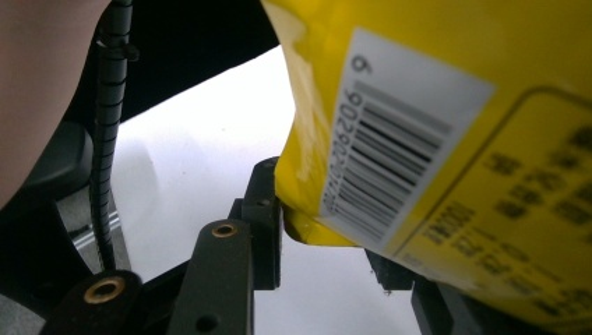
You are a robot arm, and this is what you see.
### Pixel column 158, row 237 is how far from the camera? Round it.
0.25 m

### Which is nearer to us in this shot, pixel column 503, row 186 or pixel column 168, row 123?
pixel column 503, row 186

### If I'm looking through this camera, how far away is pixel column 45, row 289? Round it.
0.29 m

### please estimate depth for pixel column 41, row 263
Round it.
0.27 m

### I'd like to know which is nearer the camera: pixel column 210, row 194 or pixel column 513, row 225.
pixel column 513, row 225

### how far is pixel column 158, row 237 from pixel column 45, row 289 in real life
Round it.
0.14 m

